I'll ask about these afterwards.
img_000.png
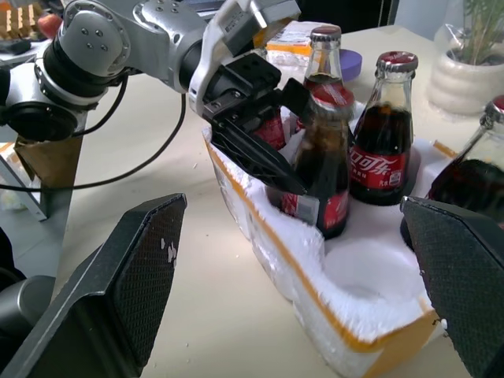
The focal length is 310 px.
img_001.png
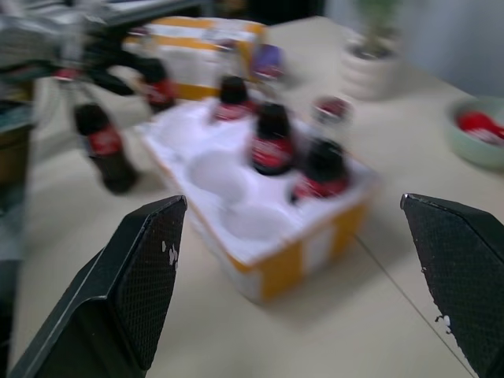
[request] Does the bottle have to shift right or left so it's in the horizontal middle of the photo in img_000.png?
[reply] left
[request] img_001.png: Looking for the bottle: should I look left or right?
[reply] left
